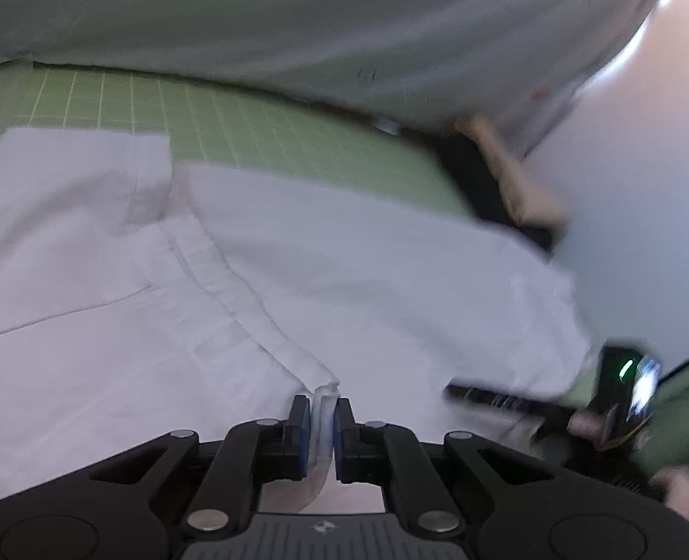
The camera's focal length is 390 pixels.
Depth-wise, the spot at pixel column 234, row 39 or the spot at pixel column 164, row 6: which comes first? the spot at pixel column 164, row 6
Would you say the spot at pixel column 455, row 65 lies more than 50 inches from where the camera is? no
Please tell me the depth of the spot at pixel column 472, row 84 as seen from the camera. roughly 25.7 inches
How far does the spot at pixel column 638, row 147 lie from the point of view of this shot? roughly 26.1 inches
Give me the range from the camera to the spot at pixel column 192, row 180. roughly 12.7 inches
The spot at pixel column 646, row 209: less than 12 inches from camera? no
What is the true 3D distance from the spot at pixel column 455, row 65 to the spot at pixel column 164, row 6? roughly 18.7 inches
